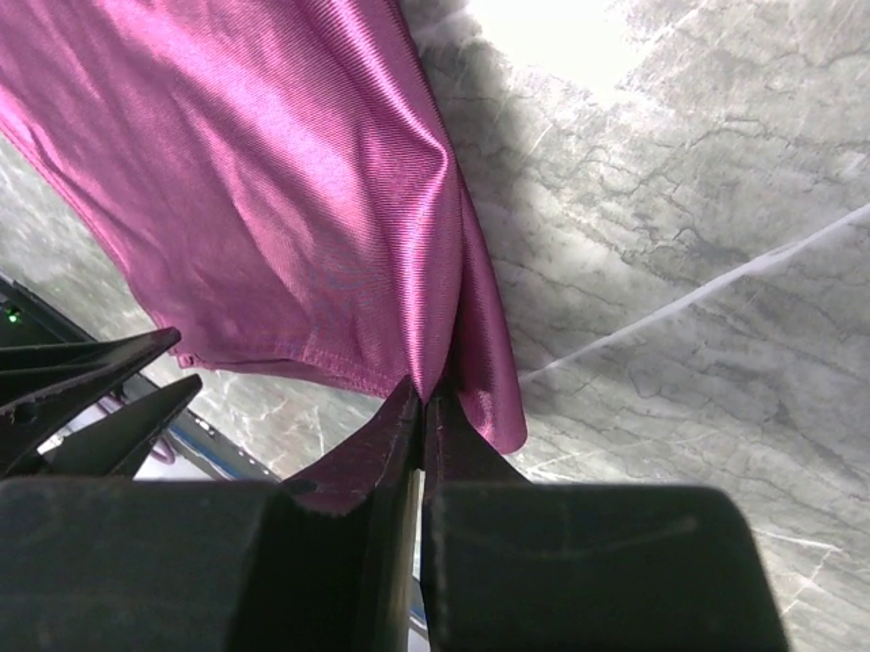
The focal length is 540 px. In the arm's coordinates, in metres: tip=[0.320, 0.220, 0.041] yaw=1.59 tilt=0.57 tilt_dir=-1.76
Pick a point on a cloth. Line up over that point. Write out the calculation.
Cloth: pixel (252, 152)
Going straight down, the gripper lands at: (453, 356)
Error right in the image ~ -0.078 m
Error up in the image ~ 0.042 m
Image right, in the arm's axes = (cos(yaw), sin(yaw)) = (cos(1.59), sin(1.59)) = (-0.019, 1.000)
Image up, in the arm's axes = (-sin(yaw), cos(yaw)) = (-1.000, -0.019)
Move = error right * image right + error up * image up = -0.078 * (-0.019, 1.000) + 0.042 * (-1.000, -0.019) = (-0.041, -0.079) m
New position = tip + move = (0.320, 0.220) + (-0.041, -0.079) = (0.279, 0.141) m
Distance to move = sqrt((-0.041)**2 + (-0.079)**2) = 0.089 m
Lined up already (within 0.02 m)? 0.089 >= 0.02, so no
